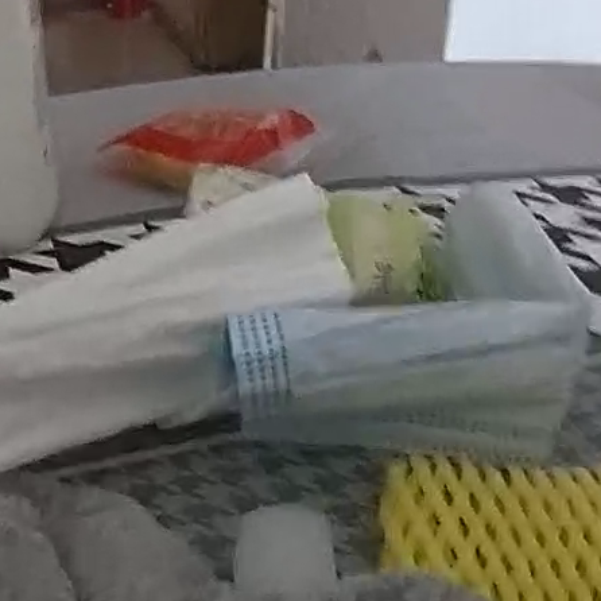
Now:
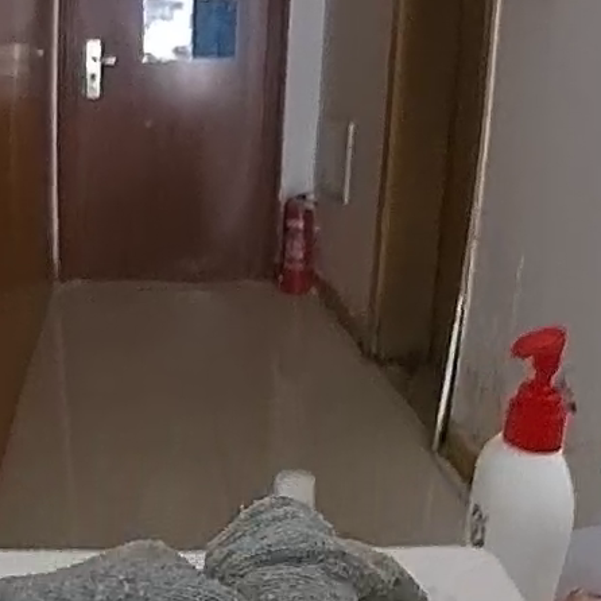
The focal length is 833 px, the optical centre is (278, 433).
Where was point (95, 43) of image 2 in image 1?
out of view
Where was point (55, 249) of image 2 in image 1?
out of view
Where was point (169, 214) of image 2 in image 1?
out of view
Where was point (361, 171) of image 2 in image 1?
out of view
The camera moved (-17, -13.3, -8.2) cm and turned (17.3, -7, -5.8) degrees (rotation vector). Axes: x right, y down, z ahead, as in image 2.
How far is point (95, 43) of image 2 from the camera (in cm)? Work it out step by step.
Match in image 1: out of view, so can't triangulate
Depth by eye ≈ 332.6 cm
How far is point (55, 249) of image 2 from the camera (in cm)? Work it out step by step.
Match in image 1: out of view, so can't triangulate
Depth by eye ≈ 366.3 cm
